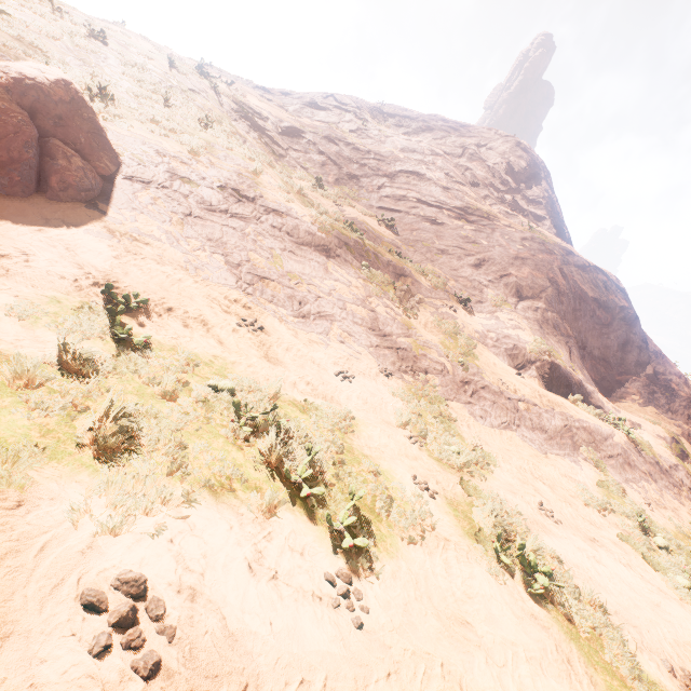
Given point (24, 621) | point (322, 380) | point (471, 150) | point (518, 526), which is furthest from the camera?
point (471, 150)

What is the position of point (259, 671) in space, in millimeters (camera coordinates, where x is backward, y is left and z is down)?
(-2611, 649, 2460)

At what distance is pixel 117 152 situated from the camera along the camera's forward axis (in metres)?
10.5

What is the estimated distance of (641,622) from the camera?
19.4 feet

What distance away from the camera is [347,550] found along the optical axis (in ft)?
13.4

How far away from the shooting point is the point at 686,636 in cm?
616

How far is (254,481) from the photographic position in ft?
14.7

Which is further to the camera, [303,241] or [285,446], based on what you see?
[303,241]

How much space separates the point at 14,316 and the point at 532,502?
34.7 feet

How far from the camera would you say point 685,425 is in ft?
69.3

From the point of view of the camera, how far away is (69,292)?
20.6 feet

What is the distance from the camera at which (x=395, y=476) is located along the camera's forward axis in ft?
20.5

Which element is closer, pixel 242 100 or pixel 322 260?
pixel 322 260

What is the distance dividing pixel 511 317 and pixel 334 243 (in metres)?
9.31

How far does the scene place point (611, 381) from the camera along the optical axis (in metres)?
22.1

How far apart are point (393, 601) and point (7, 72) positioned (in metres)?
12.8

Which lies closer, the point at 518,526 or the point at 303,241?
the point at 518,526

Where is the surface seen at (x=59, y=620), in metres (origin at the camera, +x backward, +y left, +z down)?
(-2.20, 1.82, 1.75)

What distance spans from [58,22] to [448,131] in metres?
33.1

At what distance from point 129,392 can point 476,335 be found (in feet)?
42.8

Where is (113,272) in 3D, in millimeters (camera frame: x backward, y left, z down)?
(-7500, 5027, -1582)

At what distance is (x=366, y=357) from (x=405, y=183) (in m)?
19.0

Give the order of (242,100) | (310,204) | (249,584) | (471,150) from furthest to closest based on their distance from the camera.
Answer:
(471,150) → (242,100) → (310,204) → (249,584)
